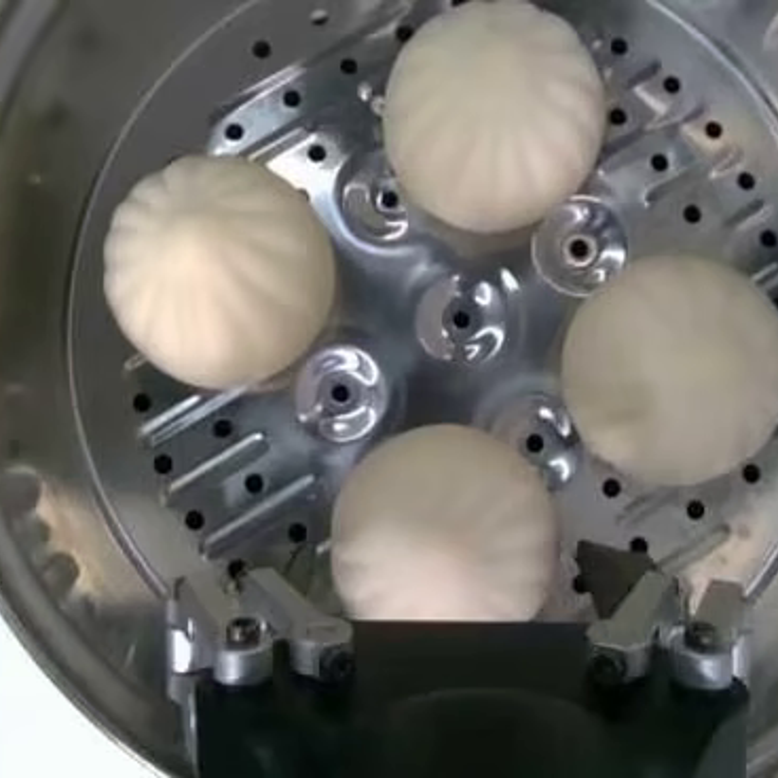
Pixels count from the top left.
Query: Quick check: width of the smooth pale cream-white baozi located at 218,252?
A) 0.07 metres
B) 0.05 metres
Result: A
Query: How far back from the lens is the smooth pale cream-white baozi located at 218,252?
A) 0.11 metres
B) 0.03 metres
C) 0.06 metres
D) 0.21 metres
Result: D
